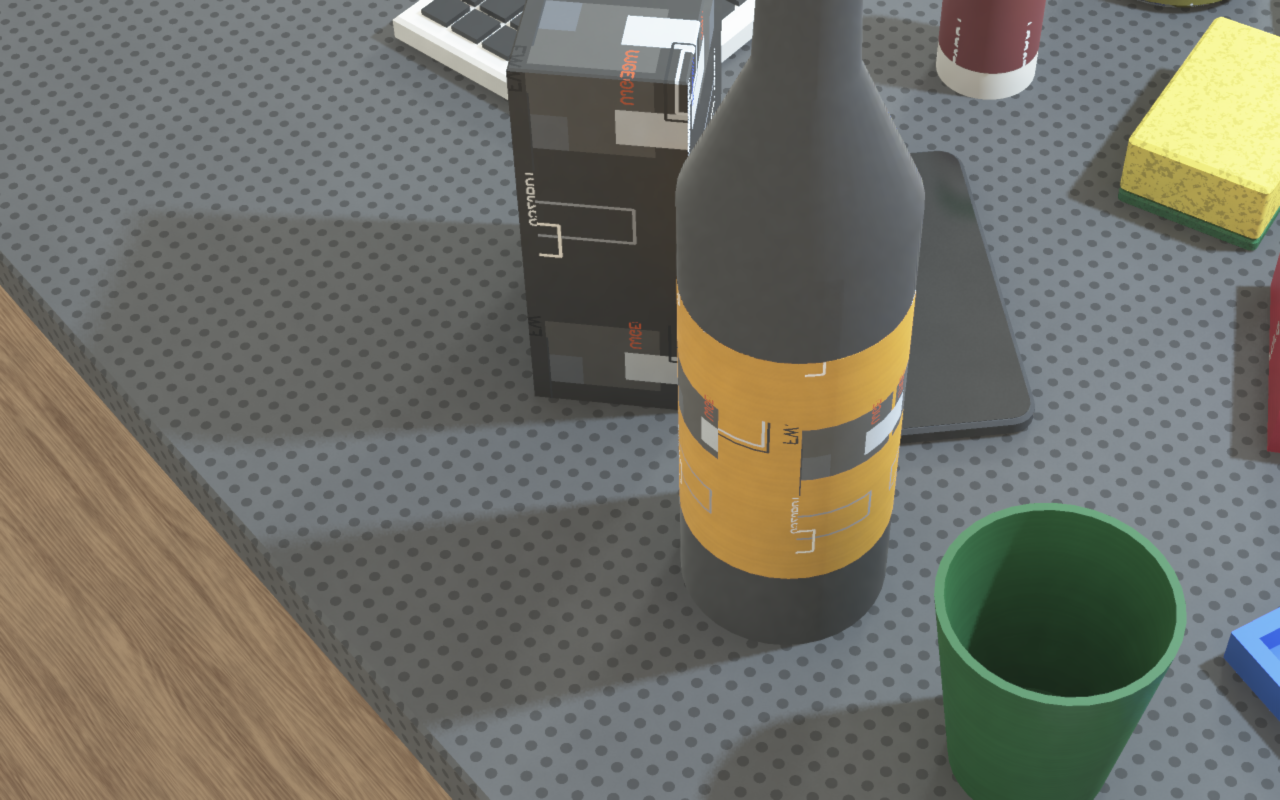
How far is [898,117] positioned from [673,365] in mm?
200

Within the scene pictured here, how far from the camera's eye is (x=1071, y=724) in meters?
0.658

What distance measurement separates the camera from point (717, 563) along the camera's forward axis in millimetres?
751

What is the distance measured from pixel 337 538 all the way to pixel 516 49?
0.200 meters

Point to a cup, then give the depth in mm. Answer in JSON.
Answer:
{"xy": [1052, 637], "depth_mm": 734}

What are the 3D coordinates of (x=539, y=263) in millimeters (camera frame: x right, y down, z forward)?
(-37, -50, 795)

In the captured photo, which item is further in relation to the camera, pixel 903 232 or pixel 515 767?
pixel 515 767

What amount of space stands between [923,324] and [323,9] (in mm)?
342

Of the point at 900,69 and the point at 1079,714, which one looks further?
the point at 900,69

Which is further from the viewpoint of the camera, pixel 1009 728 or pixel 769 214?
pixel 1009 728

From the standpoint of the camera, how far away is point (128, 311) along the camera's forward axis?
0.889m

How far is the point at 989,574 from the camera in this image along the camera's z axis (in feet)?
2.329

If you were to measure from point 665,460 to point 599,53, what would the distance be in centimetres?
17.4

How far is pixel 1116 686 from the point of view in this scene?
2.366 feet

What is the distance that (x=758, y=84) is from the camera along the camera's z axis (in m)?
0.614

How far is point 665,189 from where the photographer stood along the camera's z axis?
29.82 inches

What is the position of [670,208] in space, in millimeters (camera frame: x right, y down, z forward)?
(11, -68, 764)

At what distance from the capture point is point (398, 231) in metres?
0.917
